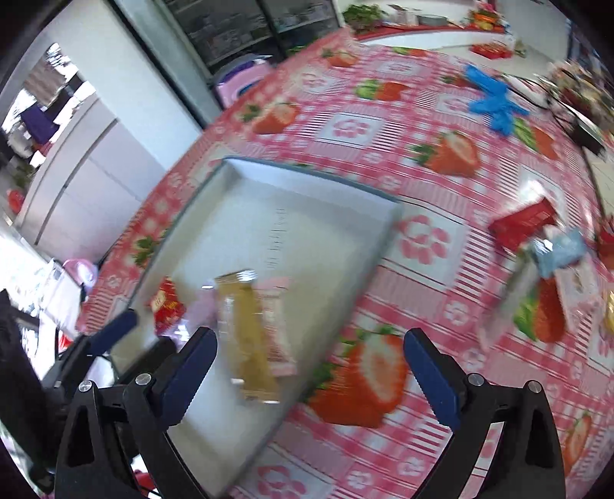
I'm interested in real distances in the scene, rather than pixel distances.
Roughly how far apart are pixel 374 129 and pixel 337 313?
220 millimetres

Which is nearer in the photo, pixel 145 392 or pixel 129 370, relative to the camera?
pixel 145 392

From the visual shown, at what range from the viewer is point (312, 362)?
165 millimetres

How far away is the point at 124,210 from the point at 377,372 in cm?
156.5

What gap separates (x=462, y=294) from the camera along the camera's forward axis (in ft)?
0.506

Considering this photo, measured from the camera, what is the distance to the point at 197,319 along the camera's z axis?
0.190 m

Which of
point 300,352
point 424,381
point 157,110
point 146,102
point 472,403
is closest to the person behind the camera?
point 472,403

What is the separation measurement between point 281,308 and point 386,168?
0.169 meters

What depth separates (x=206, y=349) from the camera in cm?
9.4

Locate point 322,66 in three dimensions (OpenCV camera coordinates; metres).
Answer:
(0.026, -0.377, 0.339)

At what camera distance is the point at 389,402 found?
141mm

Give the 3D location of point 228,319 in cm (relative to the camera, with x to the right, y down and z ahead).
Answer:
(-5.7, 4.1, 15.7)

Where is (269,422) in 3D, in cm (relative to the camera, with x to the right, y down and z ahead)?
(-3.1, 12.6, 15.4)

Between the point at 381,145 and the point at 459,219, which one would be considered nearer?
the point at 459,219

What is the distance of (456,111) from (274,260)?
0.310 meters

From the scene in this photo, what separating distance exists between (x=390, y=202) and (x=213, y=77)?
47.21 inches

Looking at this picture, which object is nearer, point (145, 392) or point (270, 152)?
point (145, 392)

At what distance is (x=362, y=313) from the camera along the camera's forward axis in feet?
0.566

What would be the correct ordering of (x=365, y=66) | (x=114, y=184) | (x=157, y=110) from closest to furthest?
(x=365, y=66), (x=157, y=110), (x=114, y=184)

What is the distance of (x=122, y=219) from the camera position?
1.133m

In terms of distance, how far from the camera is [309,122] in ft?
0.939

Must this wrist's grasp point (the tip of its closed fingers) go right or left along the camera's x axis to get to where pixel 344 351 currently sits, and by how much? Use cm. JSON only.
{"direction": "right", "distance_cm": 2.5}

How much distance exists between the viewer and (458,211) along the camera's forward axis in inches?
7.09

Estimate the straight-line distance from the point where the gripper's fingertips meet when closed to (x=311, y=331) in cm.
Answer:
4.9

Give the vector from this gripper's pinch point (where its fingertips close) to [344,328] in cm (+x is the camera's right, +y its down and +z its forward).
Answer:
(2.5, 1.3, 4.2)

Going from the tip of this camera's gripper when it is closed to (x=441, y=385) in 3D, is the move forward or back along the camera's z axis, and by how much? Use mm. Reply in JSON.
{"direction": "back", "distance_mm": 62}

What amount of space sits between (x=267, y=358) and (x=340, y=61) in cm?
52.6
